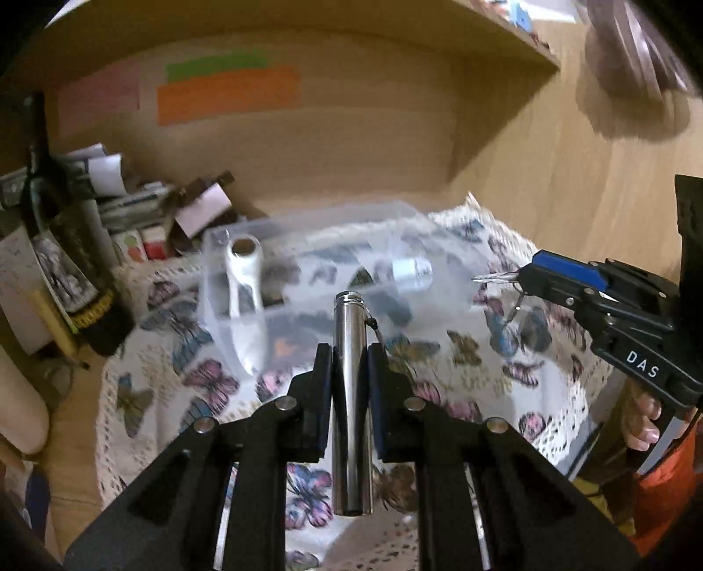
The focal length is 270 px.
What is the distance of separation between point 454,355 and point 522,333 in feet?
0.33

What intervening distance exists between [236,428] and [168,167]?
0.38m

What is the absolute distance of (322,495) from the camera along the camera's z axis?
5.40 inches

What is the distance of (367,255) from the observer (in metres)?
0.38

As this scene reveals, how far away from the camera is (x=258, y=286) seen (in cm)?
25.5

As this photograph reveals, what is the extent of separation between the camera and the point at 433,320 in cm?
26.6

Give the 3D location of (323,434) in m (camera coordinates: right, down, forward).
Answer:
(-0.008, 0.045, 0.071)

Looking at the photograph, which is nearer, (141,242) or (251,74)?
(141,242)

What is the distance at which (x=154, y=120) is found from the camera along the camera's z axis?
0.789 feet

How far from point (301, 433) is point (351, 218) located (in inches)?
12.61

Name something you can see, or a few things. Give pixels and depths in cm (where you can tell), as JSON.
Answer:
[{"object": "keys", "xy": [495, 278]}, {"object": "silver metal cylinder", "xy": [351, 395], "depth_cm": 10.1}, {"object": "white adapter", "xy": [413, 272]}, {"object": "clear plastic bin", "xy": [307, 281]}]

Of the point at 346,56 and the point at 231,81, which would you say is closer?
the point at 231,81

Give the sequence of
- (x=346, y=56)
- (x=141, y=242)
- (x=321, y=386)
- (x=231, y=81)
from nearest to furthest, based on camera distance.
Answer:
(x=321, y=386) < (x=141, y=242) < (x=231, y=81) < (x=346, y=56)

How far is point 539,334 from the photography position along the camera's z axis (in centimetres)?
23.8

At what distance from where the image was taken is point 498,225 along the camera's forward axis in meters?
0.42

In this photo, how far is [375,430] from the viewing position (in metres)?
0.07

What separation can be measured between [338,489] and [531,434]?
18.8 centimetres

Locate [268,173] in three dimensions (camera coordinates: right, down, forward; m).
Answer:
(-0.126, -0.166, 0.371)
